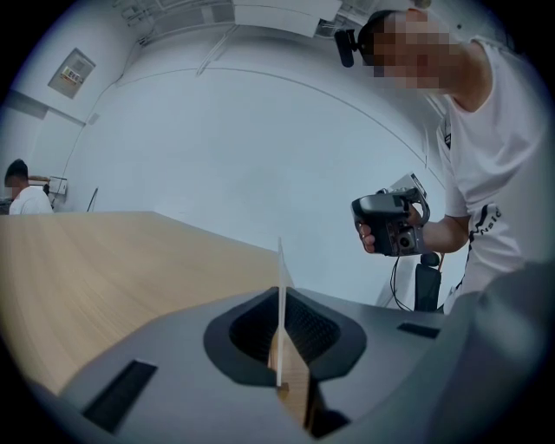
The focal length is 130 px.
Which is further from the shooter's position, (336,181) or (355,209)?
(336,181)

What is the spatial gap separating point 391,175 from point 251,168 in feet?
4.082

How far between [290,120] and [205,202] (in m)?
0.829

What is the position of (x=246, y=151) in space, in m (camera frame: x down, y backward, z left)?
(-0.475, -0.793, 0.207)

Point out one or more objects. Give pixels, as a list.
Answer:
- card (282,285)

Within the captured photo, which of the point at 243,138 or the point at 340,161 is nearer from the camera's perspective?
the point at 243,138

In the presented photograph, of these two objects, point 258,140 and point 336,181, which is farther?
point 336,181

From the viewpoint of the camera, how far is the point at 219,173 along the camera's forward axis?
2.568 ft

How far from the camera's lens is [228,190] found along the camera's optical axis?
2.616ft

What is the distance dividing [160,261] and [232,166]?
0.695 meters

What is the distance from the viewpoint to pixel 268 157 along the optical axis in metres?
0.814

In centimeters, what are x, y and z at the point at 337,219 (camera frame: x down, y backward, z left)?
(-2.1, -90.2, -43.5)

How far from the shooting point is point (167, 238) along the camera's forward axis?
0.444m

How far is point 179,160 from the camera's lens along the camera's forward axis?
738mm

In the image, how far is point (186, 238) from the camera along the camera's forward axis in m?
0.540

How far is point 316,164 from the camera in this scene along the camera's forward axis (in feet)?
2.817

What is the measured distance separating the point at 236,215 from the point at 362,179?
0.987 m

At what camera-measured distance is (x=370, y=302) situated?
3.323ft
